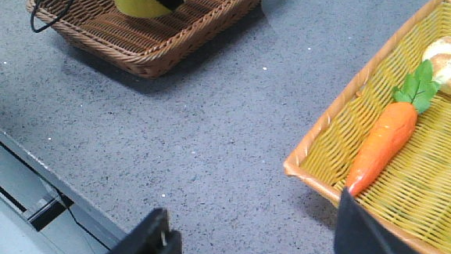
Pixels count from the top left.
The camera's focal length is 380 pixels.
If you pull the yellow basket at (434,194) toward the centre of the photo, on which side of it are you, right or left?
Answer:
Left.
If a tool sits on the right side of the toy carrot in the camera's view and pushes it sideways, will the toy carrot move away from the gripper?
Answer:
No.
